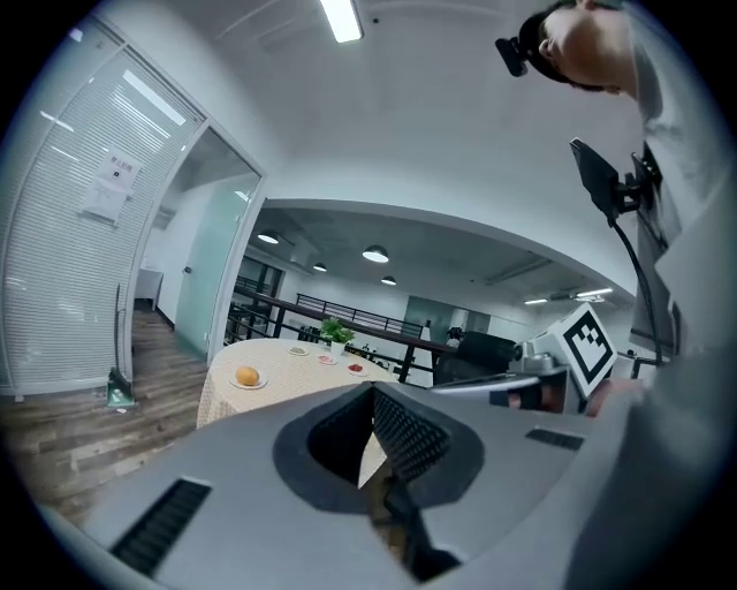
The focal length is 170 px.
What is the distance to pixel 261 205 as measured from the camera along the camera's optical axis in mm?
1994

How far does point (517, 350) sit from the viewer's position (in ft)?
0.525

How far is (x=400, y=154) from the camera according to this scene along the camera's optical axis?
1.569 meters

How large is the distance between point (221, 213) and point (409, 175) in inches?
85.98

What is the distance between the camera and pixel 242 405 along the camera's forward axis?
425mm

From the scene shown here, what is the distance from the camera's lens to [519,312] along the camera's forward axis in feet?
18.894

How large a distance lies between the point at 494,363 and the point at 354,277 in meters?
6.849

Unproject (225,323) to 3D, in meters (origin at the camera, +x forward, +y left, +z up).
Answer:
(1.707, 1.681, -0.316)

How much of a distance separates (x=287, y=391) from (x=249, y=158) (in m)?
2.334

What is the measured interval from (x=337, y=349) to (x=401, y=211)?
4.538 feet

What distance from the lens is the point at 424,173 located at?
1491 millimetres

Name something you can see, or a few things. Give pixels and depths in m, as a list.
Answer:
- food [248, 377]: 0.530 m

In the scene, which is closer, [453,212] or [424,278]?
[453,212]

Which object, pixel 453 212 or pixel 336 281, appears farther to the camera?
pixel 336 281

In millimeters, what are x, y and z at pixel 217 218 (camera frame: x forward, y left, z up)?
(1590, 1800, 941)

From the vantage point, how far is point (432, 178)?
1.469 m

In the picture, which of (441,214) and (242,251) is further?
(242,251)

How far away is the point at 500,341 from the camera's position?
0.829 metres
